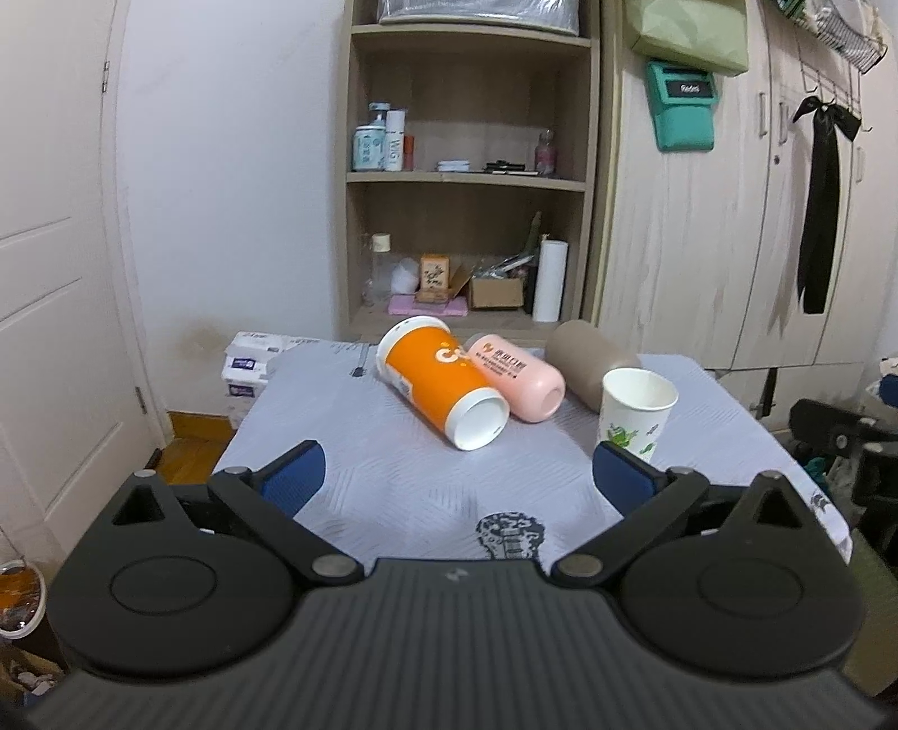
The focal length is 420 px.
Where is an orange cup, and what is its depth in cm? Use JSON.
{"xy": [422, 361], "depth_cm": 39.5}
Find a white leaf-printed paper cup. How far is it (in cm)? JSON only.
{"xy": [624, 424], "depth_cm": 31.4}
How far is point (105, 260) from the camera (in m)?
0.954
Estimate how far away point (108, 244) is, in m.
0.955
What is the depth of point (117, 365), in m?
1.047
